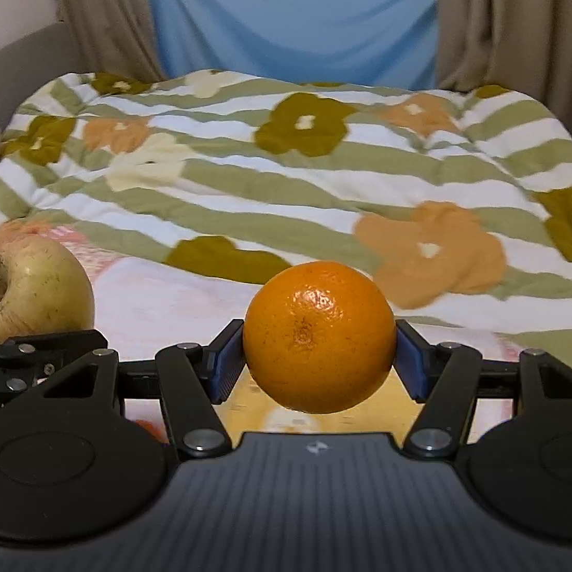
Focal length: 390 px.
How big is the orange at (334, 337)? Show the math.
Actual size ≈ 5.0 cm
Endpoints: (242, 337), (395, 337)
Apparent size = 395 - 242 = 153 px
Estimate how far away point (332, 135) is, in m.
0.869
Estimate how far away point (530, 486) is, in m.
0.040
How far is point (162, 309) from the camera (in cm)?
37.1
